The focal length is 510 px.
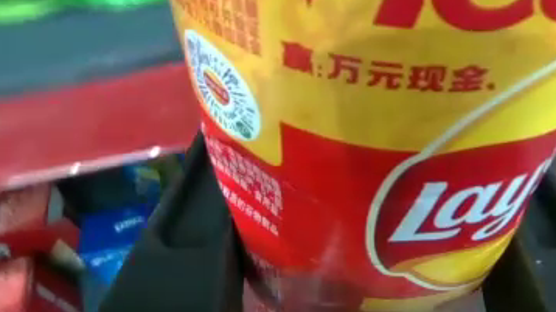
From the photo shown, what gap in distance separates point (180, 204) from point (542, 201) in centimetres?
6.6

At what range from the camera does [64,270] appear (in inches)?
22.46

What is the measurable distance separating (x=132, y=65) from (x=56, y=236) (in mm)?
379

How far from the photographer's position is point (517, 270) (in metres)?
0.082

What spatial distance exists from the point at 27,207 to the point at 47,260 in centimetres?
5.9

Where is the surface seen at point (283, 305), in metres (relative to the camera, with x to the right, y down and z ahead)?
(0.001, 0.026, 0.093)

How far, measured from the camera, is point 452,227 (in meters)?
0.068

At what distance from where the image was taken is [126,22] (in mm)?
236

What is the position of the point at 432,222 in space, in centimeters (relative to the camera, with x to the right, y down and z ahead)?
(2.0, 0.9, 6.6)

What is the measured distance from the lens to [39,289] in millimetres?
525

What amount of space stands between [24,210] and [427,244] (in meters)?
0.548

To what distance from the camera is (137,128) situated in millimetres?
244

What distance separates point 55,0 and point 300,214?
0.215m

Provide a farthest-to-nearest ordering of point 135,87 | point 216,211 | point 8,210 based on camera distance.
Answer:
point 8,210 → point 135,87 → point 216,211

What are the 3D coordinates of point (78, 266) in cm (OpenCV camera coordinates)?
(-21.7, 11.9, 58.3)

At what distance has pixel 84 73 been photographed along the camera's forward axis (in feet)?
0.762

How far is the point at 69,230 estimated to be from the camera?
55.5cm

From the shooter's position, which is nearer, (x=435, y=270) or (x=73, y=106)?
(x=435, y=270)

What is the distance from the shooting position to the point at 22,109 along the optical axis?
0.238 meters

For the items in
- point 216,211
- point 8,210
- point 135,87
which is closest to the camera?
point 216,211

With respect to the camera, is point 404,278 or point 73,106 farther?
point 73,106
